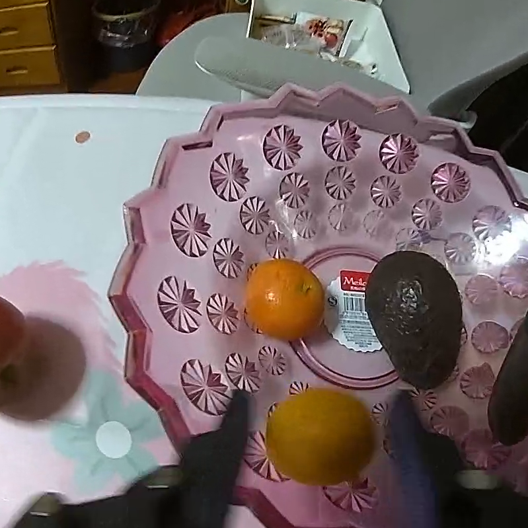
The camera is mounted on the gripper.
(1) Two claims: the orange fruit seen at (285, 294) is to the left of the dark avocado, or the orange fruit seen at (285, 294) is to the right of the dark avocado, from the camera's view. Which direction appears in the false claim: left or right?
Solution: right
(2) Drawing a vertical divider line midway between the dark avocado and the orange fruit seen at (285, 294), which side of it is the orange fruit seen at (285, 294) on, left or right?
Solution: left
